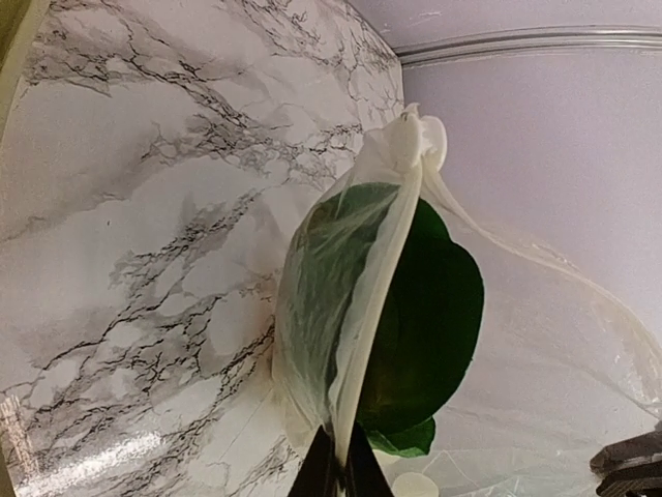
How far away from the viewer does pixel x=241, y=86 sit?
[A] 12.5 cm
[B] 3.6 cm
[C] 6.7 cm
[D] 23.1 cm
[D]

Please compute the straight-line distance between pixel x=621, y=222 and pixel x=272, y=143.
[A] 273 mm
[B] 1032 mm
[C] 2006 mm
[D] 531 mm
[D]

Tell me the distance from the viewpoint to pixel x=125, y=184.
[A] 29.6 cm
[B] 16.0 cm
[B]

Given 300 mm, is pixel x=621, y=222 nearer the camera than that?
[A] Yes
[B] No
[B]

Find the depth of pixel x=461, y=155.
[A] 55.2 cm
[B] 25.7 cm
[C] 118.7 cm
[A]

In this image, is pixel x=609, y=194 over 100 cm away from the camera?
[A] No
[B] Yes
[A]

